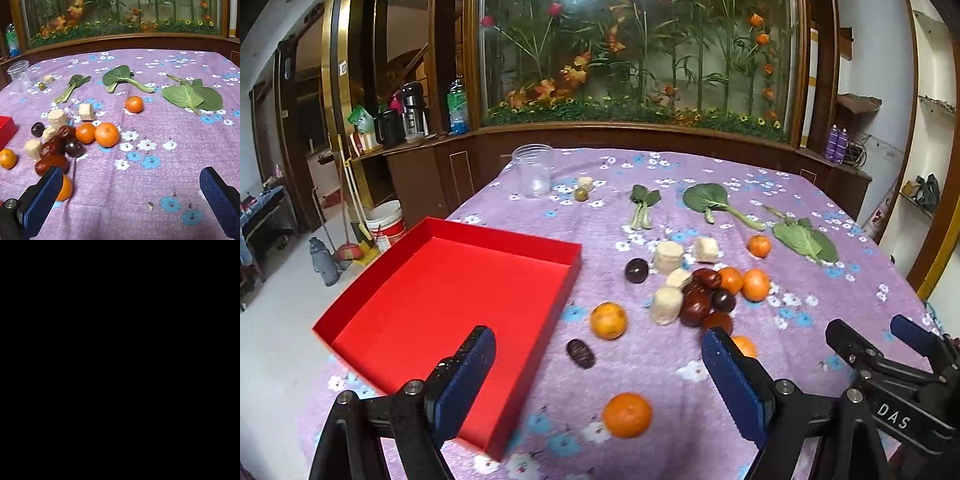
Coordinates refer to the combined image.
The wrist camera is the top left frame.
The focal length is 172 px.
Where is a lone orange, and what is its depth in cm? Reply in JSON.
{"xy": [134, 104], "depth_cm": 31.1}
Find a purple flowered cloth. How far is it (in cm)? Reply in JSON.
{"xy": [189, 149], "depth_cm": 24.2}
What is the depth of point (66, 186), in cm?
17.9
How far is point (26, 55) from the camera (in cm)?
127.5
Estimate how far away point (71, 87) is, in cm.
42.7
